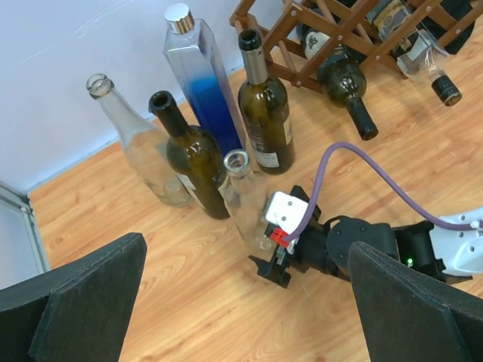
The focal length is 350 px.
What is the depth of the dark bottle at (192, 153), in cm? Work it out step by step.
Physical size: about 7.0 cm
Endpoints: (172, 168), (213, 140)
Apparent size = sqrt((213 - 172)^2 + (168 - 140)^2) = 50 px
Depth = focal length * physical size / apparent size = 350 * 7.0 / 50 = 49.0 cm
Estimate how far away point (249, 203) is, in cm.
45.4
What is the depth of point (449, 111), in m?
0.659
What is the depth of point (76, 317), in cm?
9.2
